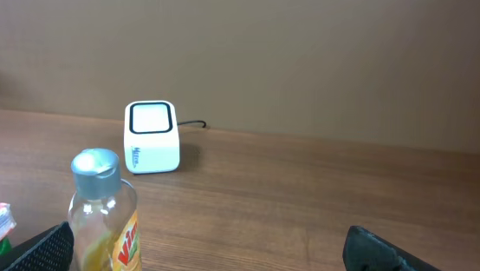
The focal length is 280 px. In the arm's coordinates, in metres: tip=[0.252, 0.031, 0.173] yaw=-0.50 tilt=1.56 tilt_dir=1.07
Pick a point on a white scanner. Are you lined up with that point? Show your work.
White scanner: pixel (152, 150)
Going straight down, the gripper lands: below the picture
Offset right in the picture ~ -0.089 m
Offset up in the picture ~ 0.330 m
Picture right, in the arm's axes = (cos(yaw), sin(yaw)) = (cos(-0.50), sin(-0.50)) = (0.878, -0.479)
Picture up, in the arm's axes = (-sin(yaw), cos(yaw)) = (0.479, 0.878)
Move = offset right * picture right + offset up * picture up = -0.089 * (0.878, -0.479) + 0.330 * (0.479, 0.878) = (0.080, 0.332) m
Target = tip + move = (0.252, 0.031) + (0.080, 0.332) = (0.332, 0.363) m
Distance to move = sqrt(0.080**2 + 0.332**2) = 0.342 m
Lined up (within 0.02 m)? 0.342 >= 0.02, so no
